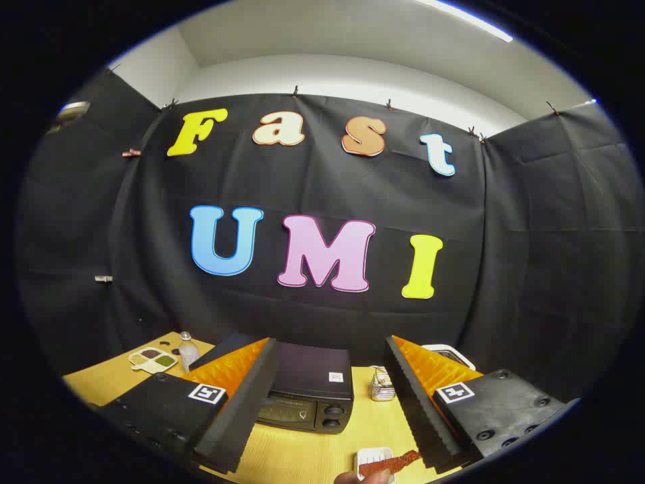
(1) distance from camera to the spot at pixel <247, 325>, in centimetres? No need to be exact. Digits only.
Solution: 80
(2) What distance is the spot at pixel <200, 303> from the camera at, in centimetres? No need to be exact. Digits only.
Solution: 80
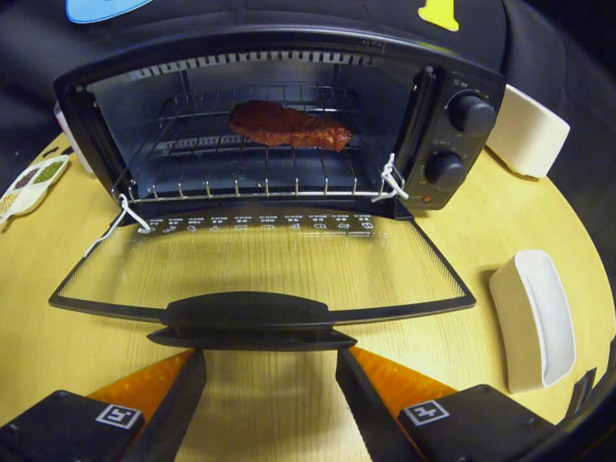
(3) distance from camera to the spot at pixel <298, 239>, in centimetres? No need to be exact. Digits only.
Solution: 24
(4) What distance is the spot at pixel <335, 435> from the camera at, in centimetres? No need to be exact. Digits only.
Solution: 14
